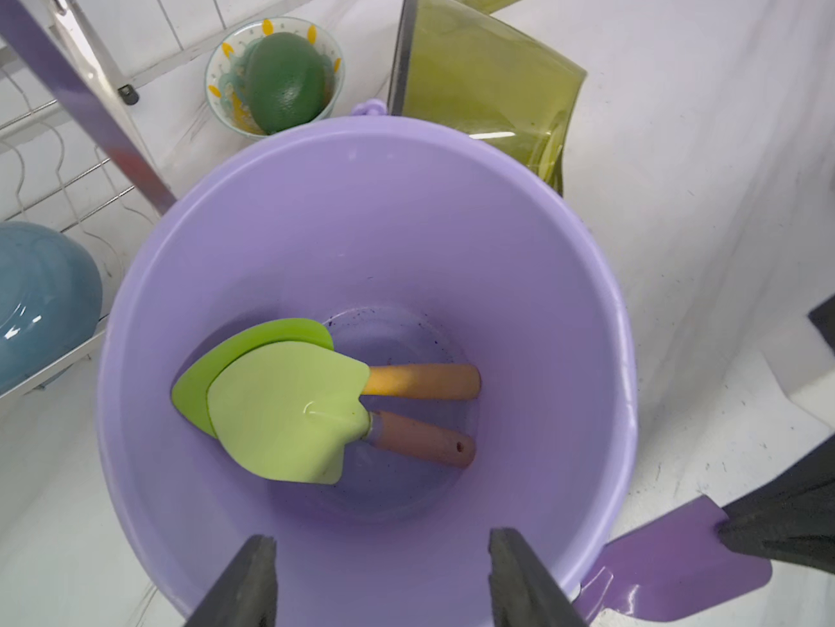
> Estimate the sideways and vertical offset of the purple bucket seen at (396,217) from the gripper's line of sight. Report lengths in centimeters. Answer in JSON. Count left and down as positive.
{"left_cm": -1.7, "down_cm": -1.9}
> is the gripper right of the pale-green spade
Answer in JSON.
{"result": true}
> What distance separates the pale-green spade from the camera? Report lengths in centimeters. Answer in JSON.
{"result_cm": 23.7}
